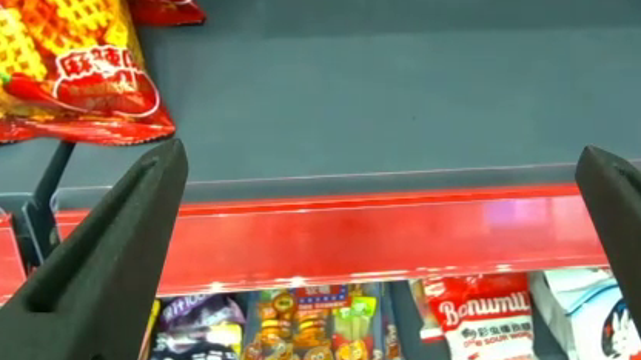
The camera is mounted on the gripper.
Q: which of the point at (198, 185) and the point at (543, 96) does the camera see from farther away
A: the point at (543, 96)
Q: Assess if the point at (370, 222) is at a larger distance from the camera than the point at (202, 80). True or false?
A: false
Q: Which is closest to the camera between the point at (507, 339) and the point at (54, 28)?
A: the point at (54, 28)
Q: What's the distance from my viewpoint to the point at (416, 119)? In millimetres, please.
A: 246mm
Q: distance the point at (370, 222) and the point at (198, 185)
In millimetres, please.
A: 75mm
Q: How much is the distance from the point at (507, 339) to the point at (543, 96)? In millimetres, please.
A: 404mm
Q: In the actual world, the point at (416, 119) is how far from the point at (202, 80)? In millimetres, please.
A: 117mm
